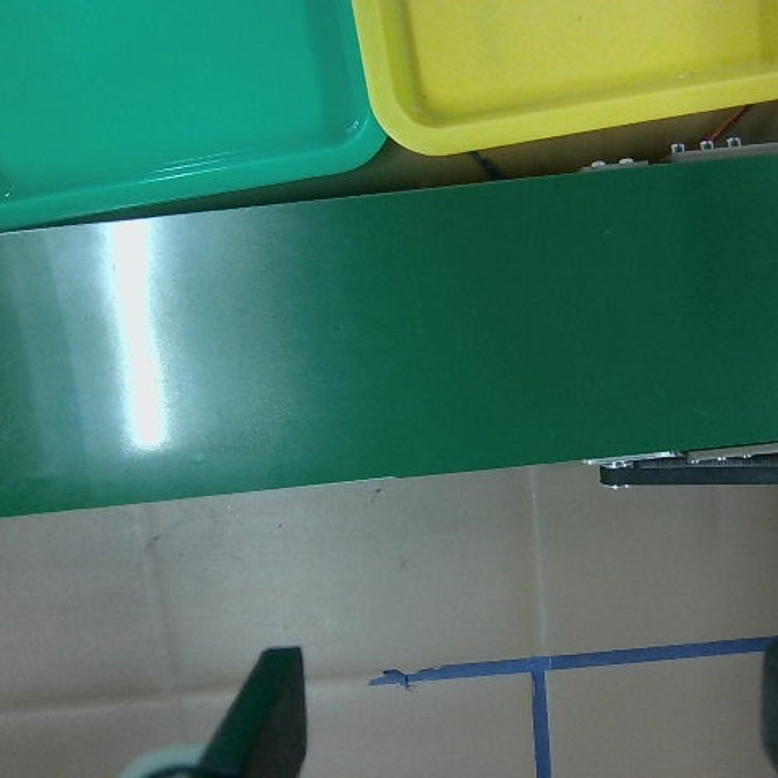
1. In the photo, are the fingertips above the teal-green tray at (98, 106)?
No.
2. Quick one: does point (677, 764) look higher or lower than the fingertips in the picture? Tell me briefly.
In the picture, point (677, 764) appears lower than the fingertips.
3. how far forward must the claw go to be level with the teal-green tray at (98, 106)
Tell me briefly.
About 11.4 in.
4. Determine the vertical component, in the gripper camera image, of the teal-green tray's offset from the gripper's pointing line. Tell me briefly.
A correction of 7.7 in up.
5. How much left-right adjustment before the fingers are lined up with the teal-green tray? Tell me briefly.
Roughly 9.0 in left.
